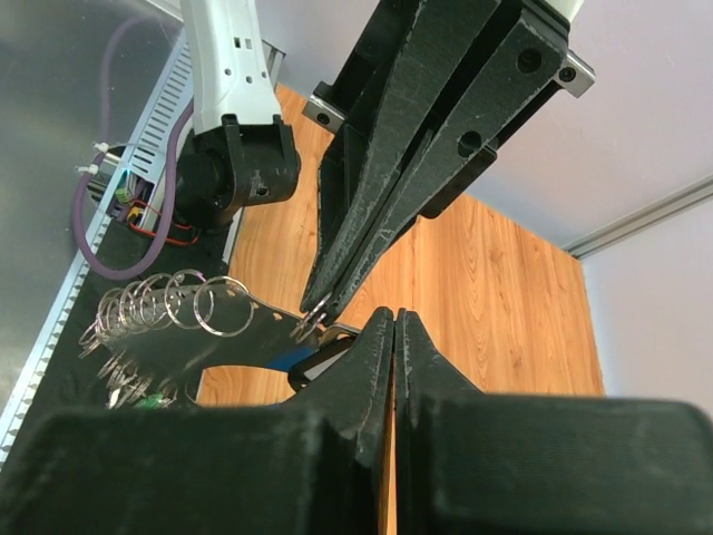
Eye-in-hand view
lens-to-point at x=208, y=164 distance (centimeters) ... 40
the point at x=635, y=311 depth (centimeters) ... 86
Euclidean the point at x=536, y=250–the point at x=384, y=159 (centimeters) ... 80
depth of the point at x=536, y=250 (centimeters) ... 89
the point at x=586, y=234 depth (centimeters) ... 97
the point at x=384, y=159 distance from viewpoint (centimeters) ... 16
